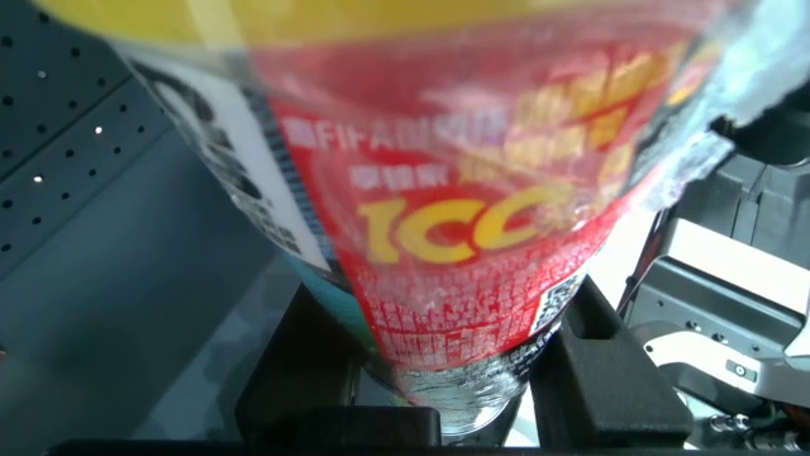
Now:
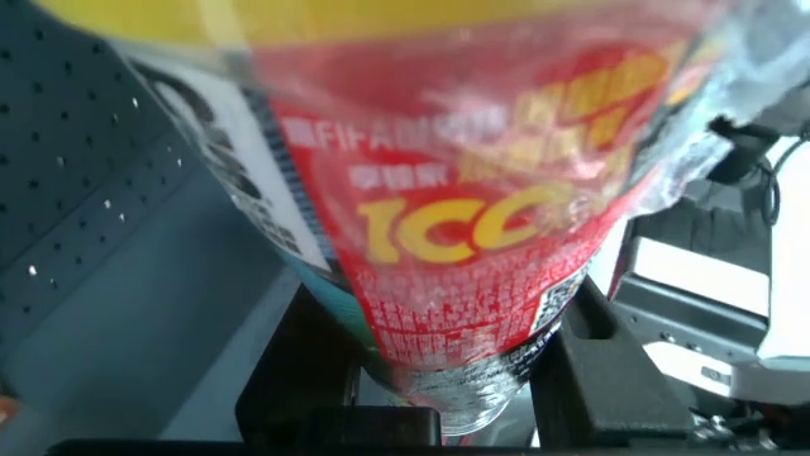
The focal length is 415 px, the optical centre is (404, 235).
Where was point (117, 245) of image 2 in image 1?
[109, 180]
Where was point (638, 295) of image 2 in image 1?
[668, 280]
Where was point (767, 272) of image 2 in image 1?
[807, 268]
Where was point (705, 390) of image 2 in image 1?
[728, 385]
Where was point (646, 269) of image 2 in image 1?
[680, 252]
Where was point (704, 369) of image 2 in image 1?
[729, 362]
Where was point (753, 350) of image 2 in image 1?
[782, 347]
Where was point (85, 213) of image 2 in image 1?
[72, 141]
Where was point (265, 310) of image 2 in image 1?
[276, 269]
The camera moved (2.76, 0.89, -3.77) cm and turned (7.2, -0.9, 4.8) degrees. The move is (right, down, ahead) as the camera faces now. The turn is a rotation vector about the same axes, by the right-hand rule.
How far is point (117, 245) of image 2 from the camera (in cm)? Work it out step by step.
Match in image 1: (109, 180)
Lens distortion: small
With the camera's turn undone = (109, 180) rotated by (-7.2, 0.9, -4.8) degrees = (119, 257)
Parallax in y = 257 − 245 = 12 px
Pixels from centre = 257 − 235 = 22 px
Depth = (focal length × move down − pixels from centre × move ahead) ÷ parallax = (415 × 0.89 − 22 × (-3.77)) ÷ 12 = (369.35 − (-82.94)) ÷ 12 = 452.29 ÷ 12 = 37.7 cm
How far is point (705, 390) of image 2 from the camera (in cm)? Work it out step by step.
Match in image 1: (728, 385)
Lens distortion: small
With the camera's turn undone = (728, 385) rotated by (-7.2, 0.9, -4.8) degrees = (770, 419)
Parallax in x = 770 − 705 = 65 px
Pixels from centre = 770 − 404 = 366 px
Depth = (focal length × move right − pixels from centre × move ahead) ÷ parallax = (415 × 2.76 − 366 × (-3.77)) ÷ 65 = (1145.4 − (-1379.82)) ÷ 65 = 2525.22 ÷ 65 = 38.8 cm
